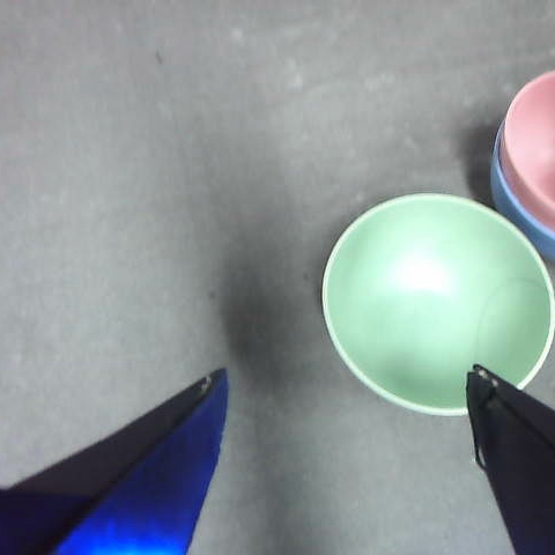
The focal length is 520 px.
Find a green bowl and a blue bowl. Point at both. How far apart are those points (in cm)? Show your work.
Green bowl: pixel (436, 288), depth ≈ 41.2 cm
Blue bowl: pixel (552, 245), depth ≈ 37.3 cm
Gap across the image ≈ 8.1 cm
Depth gap = 41.2 − 37.3 = 3.9 cm
Total distance = √(gap across the image² + depth gap²) = √(8.1² + 3.9²) = 9.0 cm
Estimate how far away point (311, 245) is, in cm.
43.7
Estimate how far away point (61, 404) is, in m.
0.380
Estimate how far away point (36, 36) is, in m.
0.516
